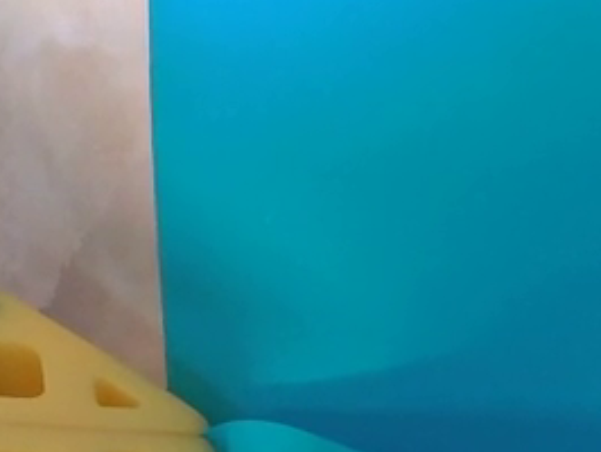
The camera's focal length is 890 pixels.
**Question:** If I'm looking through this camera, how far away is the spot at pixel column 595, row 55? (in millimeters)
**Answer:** I'd estimate 85 mm.

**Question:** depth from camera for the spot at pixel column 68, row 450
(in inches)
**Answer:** I'd say 3.9 in.

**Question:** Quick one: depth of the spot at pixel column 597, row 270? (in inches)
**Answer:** About 3.3 in from the camera.

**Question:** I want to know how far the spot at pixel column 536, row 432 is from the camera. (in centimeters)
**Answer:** Approximately 8.8 cm.

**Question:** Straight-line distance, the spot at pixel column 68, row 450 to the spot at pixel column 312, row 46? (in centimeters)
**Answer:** Straight line: 5.4 cm.

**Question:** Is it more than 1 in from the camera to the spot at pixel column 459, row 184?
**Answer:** Yes

